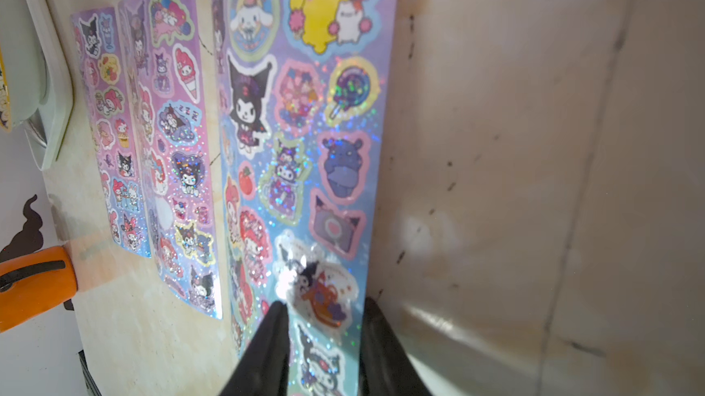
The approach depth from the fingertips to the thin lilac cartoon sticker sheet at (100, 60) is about 14.0 cm.
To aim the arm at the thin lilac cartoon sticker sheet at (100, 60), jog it 16.1 cm to the left and 5.9 cm up.
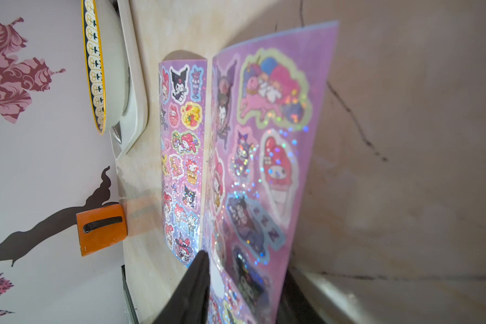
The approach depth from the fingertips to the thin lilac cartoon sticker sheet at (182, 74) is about 7.8 cm.
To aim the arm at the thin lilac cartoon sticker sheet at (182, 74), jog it 4.0 cm to the left and 7.8 cm up.
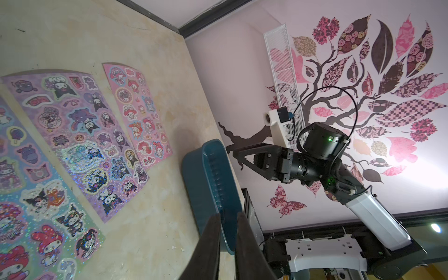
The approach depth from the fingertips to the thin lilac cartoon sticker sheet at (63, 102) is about 11.4 cm.
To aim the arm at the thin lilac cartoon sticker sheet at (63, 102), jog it 18.7 cm to the left and 3.7 cm up.
